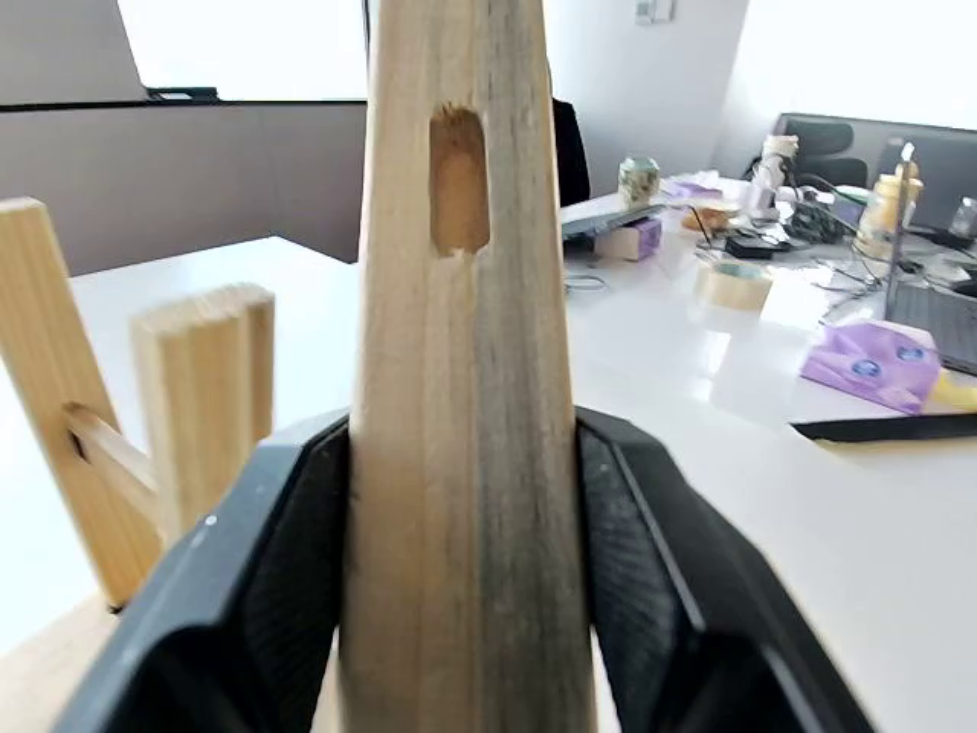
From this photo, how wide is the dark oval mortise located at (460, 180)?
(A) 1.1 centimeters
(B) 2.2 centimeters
A
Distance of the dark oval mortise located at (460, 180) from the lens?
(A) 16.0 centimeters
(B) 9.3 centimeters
B
